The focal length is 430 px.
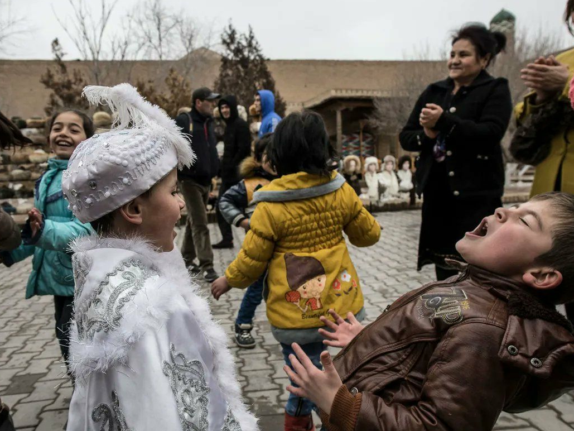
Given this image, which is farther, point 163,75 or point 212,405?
point 163,75

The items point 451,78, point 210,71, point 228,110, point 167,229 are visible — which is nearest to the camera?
point 167,229

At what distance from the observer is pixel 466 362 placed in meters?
1.12

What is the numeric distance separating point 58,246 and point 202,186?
3.53 m

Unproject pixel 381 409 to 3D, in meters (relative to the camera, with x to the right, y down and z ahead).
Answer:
(0.25, 0.52, 1.16)

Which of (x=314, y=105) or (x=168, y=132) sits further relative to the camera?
(x=314, y=105)

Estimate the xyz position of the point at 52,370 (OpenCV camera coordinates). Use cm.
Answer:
(-187, 124, 339)

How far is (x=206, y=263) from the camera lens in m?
5.42

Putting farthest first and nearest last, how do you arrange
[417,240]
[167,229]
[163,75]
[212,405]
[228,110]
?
[163,75], [417,240], [228,110], [167,229], [212,405]

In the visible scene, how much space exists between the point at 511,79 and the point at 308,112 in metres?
19.8

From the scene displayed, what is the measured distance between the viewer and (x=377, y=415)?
3.76 ft

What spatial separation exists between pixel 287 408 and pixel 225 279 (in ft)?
2.44

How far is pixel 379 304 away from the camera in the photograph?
15.0 ft

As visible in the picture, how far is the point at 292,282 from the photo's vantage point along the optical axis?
7.05ft

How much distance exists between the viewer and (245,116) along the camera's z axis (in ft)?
34.1

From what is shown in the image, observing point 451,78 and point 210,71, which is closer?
point 451,78

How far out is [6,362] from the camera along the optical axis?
3.54 metres

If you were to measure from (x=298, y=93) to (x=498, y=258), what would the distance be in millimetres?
40371

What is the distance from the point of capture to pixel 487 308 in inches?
47.7

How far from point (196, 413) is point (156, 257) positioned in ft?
1.48

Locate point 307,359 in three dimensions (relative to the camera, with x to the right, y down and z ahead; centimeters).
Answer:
(6, 42, 125)

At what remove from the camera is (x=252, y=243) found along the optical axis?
2.18m

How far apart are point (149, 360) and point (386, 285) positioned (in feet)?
14.9
